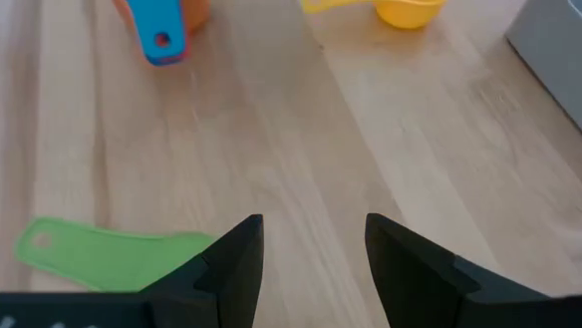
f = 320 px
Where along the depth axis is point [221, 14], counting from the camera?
11.8 inches
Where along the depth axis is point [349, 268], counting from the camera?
7.8 inches
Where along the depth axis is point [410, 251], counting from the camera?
3.0 inches
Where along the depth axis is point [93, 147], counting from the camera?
8.9 inches
